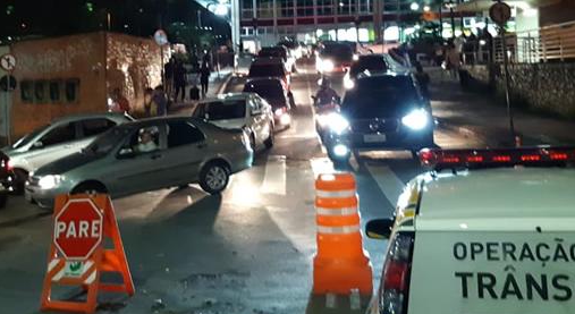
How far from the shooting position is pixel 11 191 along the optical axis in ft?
50.2

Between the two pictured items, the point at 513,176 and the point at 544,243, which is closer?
the point at 544,243

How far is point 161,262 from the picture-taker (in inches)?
384

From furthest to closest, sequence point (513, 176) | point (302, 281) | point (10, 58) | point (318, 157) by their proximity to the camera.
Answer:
point (10, 58)
point (318, 157)
point (302, 281)
point (513, 176)

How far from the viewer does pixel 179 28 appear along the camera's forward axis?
65.4 meters

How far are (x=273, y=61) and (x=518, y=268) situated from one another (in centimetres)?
3185

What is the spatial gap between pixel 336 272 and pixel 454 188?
384cm

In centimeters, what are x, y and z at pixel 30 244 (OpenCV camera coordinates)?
(-370, 125, 1154)

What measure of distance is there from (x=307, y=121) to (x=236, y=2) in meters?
48.1

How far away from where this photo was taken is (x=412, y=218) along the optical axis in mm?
3700

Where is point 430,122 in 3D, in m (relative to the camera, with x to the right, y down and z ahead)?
(3.00, -0.71, 17.15)

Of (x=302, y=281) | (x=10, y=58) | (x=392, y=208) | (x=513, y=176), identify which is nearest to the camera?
(x=513, y=176)

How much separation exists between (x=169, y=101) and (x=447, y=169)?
96.3 feet

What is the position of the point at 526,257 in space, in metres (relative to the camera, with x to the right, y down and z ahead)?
(1.02, 0.43, 3.45)

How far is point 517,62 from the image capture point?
96.8 feet

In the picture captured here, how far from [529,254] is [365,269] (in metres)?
4.46

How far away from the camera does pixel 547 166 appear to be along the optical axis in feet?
15.7

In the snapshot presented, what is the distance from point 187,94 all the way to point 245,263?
96.1 feet

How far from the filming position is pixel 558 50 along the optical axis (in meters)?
25.8

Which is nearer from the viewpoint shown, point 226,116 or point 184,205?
point 184,205

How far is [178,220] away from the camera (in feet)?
41.8

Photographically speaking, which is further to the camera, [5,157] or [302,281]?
[5,157]

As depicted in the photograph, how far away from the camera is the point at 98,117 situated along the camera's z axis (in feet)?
60.0
